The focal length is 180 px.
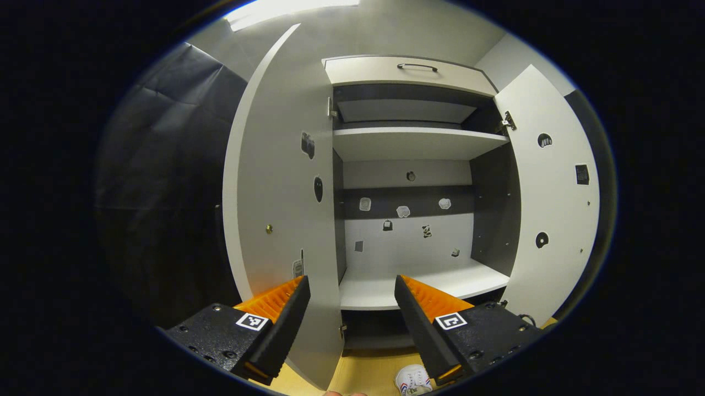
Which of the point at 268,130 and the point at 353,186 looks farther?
the point at 353,186

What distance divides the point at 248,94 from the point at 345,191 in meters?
0.561

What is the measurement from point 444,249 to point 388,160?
471 mm

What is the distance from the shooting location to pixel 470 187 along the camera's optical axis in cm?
60.0

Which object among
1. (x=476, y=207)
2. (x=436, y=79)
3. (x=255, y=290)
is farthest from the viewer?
(x=476, y=207)

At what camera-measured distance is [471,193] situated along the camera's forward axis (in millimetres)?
601

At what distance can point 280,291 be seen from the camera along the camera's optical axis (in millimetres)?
115

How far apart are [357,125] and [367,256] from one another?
621 millimetres

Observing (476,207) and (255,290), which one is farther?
(476,207)

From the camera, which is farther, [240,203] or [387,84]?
[387,84]

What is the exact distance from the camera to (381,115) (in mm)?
631

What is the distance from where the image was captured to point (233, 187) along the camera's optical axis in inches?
4.07

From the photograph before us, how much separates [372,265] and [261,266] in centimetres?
62.0

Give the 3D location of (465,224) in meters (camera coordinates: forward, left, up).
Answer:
(0.612, -0.462, -0.115)

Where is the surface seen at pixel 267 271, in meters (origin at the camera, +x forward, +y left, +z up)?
(0.127, 0.073, -0.071)

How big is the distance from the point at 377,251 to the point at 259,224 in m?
0.597

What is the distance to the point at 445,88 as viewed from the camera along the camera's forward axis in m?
0.389

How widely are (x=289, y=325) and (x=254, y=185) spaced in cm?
12.1

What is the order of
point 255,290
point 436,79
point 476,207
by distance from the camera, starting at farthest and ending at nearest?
point 476,207
point 436,79
point 255,290

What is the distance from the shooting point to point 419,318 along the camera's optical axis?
7.9 cm

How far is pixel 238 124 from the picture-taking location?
0.106m

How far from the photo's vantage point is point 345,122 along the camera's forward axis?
2.277ft

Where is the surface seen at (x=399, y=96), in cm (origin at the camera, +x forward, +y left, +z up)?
(48.2, -15.6, 39.2)
